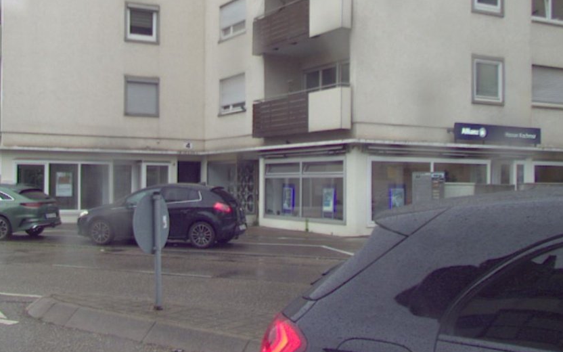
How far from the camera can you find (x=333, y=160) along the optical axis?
20.1 meters

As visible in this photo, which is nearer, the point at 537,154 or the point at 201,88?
the point at 537,154

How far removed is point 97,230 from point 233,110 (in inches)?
406

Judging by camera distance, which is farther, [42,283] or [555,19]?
[555,19]

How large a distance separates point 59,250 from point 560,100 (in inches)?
698

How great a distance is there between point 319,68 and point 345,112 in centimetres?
449

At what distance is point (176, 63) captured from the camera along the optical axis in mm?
26159

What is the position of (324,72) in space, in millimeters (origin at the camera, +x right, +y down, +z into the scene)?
(1418, -3506, 23935)

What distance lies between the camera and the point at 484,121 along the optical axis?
22.2 meters

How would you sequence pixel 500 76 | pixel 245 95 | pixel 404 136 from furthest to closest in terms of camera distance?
pixel 245 95 > pixel 500 76 > pixel 404 136

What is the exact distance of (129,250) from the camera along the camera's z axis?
50.6 feet

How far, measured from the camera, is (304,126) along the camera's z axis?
2069cm

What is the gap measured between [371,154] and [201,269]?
8721mm

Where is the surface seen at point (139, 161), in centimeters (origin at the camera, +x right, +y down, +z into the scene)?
(-541, -53, 2520)

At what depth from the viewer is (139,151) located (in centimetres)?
2530

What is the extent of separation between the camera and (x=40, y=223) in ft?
54.8

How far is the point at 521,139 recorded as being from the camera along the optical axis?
886 inches

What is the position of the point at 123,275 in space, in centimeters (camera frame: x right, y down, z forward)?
(-249, 154, 1043)

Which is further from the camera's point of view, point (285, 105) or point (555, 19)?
point (555, 19)

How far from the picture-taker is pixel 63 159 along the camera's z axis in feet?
77.3

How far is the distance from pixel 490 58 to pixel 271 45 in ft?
22.3

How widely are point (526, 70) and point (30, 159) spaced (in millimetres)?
16920

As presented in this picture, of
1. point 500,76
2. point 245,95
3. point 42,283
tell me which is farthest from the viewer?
point 245,95
